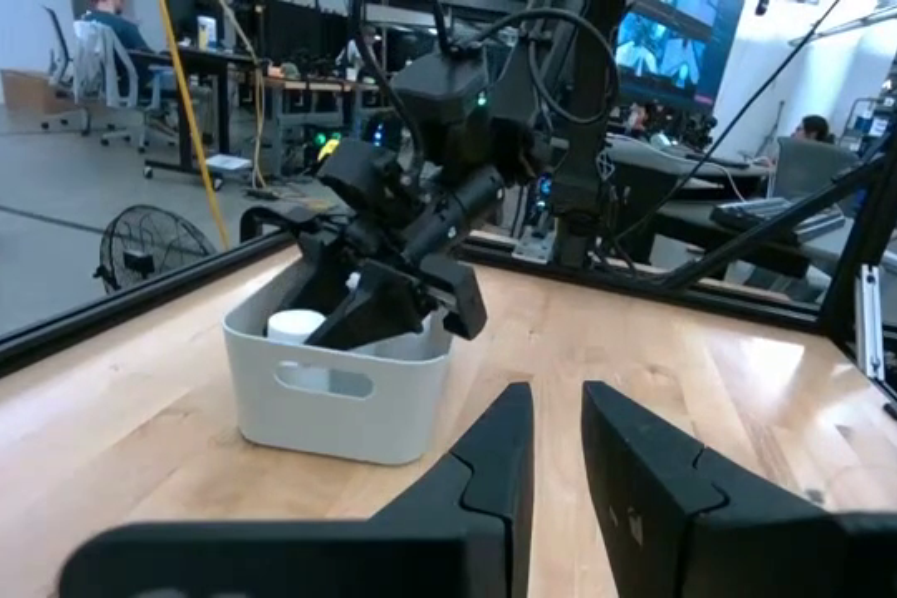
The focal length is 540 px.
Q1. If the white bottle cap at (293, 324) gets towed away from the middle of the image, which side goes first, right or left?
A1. left

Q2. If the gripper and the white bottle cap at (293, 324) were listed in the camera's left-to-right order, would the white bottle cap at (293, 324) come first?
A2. yes

